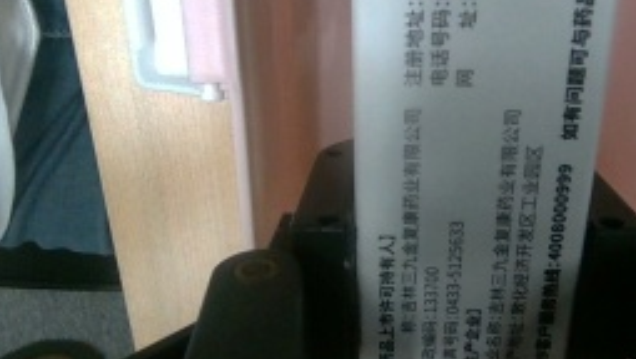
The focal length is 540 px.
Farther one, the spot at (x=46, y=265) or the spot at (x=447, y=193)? spot at (x=46, y=265)
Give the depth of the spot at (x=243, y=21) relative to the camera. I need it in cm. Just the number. 12.0
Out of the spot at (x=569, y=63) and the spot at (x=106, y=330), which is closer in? spot at (x=569, y=63)
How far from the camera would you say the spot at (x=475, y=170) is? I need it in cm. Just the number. 6.5
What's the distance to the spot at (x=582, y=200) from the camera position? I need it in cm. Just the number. 6.4
